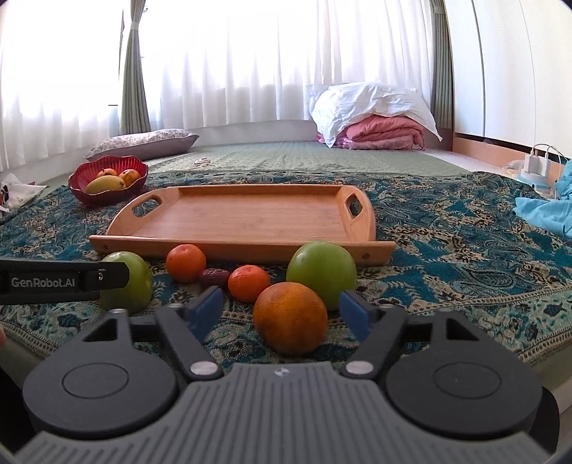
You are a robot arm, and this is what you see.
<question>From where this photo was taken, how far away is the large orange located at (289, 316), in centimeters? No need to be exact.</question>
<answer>15cm</answer>
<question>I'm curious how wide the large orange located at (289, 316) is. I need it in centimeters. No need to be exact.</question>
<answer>5cm</answer>
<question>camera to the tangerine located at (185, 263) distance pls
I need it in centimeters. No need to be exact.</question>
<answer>24cm</answer>
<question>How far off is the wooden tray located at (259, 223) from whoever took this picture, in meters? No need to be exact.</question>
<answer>0.37m</answer>
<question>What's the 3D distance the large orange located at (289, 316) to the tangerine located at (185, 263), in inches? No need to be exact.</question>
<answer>5in</answer>
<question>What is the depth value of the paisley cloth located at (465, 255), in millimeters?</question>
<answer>271mm</answer>
